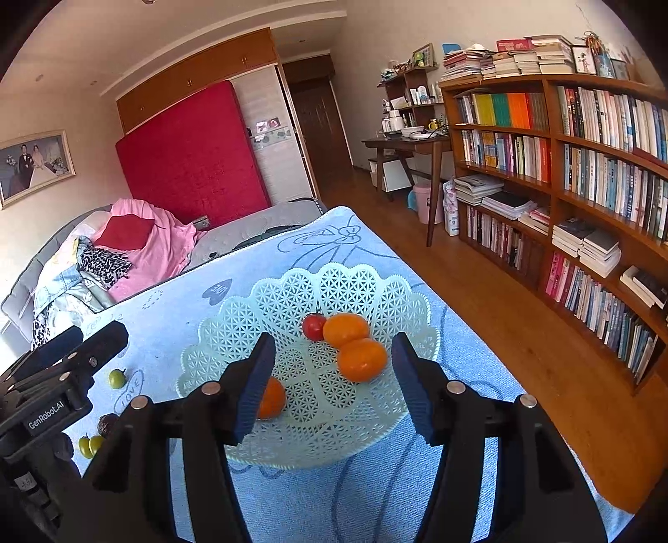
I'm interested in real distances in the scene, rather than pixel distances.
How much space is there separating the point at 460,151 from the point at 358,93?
2.690 meters

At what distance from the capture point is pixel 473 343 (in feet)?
0.671

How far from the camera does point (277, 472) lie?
148mm

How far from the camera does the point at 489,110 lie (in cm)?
100.8

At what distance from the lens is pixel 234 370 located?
8.6 cm

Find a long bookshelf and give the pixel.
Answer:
(585, 188)

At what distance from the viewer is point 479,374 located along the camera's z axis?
0.577ft

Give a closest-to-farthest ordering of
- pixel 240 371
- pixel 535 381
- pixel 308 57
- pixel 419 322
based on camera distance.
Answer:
1. pixel 240 371
2. pixel 419 322
3. pixel 535 381
4. pixel 308 57

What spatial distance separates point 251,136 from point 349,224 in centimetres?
305.0

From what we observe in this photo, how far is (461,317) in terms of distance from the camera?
1126 mm

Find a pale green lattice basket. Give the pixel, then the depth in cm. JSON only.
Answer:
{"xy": [234, 309], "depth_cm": 26.1}

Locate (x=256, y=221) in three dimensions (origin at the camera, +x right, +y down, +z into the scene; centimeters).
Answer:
(-59.1, -42.1, 197.1)

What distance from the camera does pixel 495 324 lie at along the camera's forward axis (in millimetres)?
1012

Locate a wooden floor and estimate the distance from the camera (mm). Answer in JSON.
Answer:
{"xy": [522, 334], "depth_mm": 906}

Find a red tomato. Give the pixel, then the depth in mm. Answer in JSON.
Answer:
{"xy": [314, 326], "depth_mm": 249}

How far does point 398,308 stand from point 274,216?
1853 mm

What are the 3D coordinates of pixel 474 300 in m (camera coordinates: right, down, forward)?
(0.746, 0.137, 1.187)

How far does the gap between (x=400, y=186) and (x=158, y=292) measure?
2656mm

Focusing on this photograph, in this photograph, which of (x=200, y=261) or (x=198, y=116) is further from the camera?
(x=198, y=116)

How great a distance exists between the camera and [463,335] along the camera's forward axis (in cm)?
21.6
